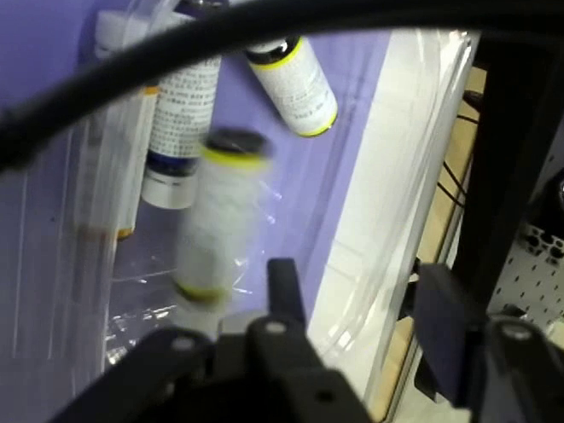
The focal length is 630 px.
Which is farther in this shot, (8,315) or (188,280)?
(188,280)

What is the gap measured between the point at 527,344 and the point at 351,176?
0.231m

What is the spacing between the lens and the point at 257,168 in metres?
0.245

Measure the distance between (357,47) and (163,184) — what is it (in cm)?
12.8

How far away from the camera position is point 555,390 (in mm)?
102

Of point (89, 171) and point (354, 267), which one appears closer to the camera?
point (89, 171)

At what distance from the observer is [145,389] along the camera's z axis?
0.103 m

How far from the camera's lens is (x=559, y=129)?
0.451 m

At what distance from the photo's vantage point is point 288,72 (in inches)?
9.27

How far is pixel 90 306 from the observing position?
254 millimetres

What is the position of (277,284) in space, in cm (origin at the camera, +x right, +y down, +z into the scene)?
(-0.1, 1.8, 15.1)

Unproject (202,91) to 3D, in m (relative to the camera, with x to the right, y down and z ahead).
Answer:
(-0.028, -0.042, 0.218)

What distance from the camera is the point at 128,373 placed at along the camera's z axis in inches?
4.24

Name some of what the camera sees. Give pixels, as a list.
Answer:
- transparent bowl (412,161)
- black cable (178,49)

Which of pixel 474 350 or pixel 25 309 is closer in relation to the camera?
pixel 474 350

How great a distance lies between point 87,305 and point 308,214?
132mm

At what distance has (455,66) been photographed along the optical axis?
37.9cm

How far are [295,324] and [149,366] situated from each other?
1.34 inches
